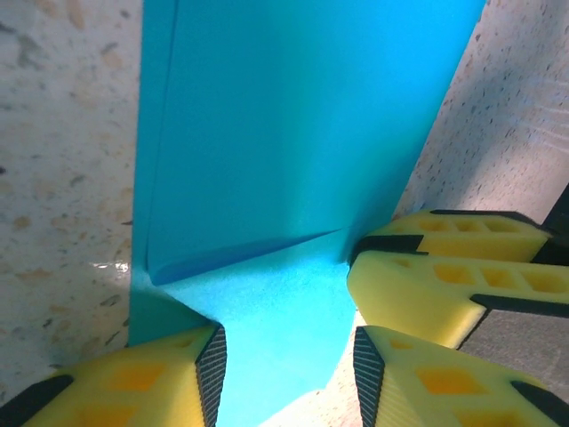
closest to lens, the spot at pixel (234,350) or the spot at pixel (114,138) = spot at pixel (114,138)
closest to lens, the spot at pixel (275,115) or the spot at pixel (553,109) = spot at pixel (275,115)
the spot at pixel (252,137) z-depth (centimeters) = 7
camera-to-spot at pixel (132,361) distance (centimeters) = 7
